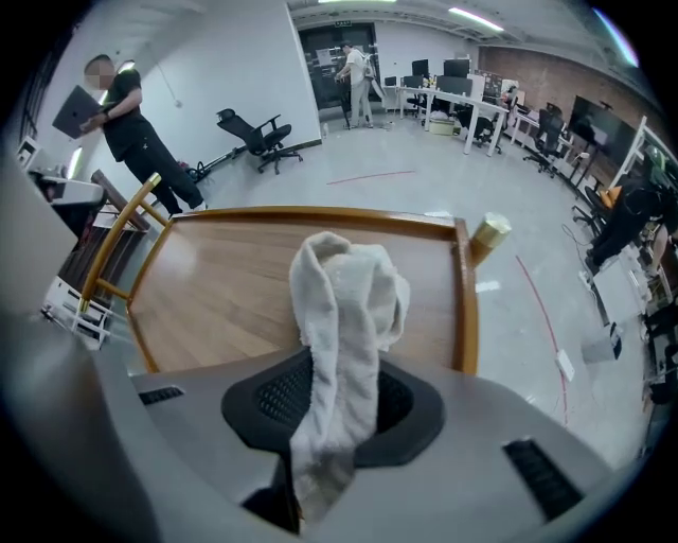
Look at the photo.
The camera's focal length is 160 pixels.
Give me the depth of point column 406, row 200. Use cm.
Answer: About 118 cm from the camera.
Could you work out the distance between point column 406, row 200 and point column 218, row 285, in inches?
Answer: Looks like 53 in.
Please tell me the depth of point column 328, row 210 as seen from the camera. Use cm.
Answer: 19 cm, roughly.
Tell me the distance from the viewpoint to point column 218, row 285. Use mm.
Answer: Its depth is about 180 mm.
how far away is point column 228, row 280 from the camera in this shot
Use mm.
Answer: Its depth is about 181 mm.
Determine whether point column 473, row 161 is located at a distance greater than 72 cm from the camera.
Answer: Yep
